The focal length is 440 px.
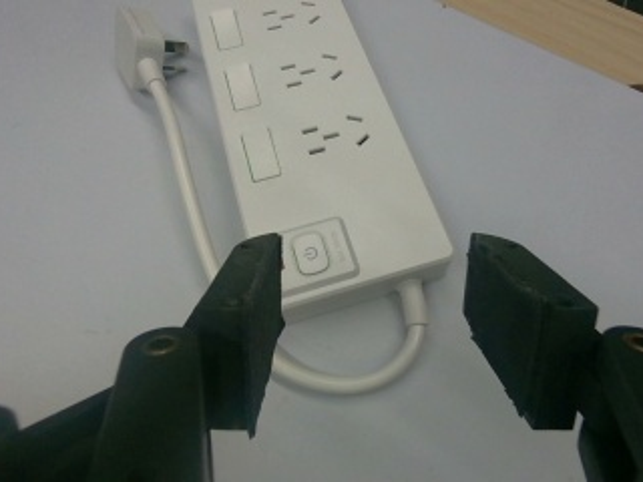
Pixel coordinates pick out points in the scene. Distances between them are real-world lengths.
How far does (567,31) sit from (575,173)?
0.428ft

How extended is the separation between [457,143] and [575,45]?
0.132 meters

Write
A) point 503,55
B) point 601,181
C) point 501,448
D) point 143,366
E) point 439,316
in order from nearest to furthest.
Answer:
point 143,366
point 501,448
point 439,316
point 601,181
point 503,55

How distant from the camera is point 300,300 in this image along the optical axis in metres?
0.180

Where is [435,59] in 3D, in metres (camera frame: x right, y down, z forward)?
(0.070, -0.112, 0.265)

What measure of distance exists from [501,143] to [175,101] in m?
0.188

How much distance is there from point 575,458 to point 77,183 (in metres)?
0.270

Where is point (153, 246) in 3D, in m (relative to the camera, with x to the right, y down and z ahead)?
(-0.083, 0.002, 0.220)

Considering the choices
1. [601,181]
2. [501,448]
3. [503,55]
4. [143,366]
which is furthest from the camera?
[503,55]

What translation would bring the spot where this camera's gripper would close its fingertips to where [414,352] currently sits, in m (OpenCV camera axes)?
(0.027, 0.041, 0.072)

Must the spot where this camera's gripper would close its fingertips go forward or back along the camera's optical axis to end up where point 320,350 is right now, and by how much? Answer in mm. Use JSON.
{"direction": "forward", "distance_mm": 83}

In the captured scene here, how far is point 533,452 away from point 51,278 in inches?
9.10

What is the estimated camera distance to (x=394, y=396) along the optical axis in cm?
18.6

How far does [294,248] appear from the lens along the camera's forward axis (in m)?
0.186

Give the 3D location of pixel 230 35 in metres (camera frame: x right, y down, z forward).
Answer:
(-0.050, -0.114, 0.243)

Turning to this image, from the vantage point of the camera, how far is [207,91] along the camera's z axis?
260 millimetres

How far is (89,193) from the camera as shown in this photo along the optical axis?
0.767ft

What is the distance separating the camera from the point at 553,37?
290 millimetres

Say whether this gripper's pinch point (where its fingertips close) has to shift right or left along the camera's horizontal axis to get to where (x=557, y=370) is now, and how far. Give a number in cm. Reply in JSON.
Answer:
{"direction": "right", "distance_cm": 2.7}

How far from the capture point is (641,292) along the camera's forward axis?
20.0cm

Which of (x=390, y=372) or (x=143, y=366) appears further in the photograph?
(x=390, y=372)

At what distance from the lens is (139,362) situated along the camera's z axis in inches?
2.57

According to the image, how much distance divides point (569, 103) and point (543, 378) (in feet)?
0.752

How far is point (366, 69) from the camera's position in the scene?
0.750ft

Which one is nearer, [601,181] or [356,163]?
[356,163]

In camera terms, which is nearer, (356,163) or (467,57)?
(356,163)

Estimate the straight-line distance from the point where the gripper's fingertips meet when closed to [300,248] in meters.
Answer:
0.077
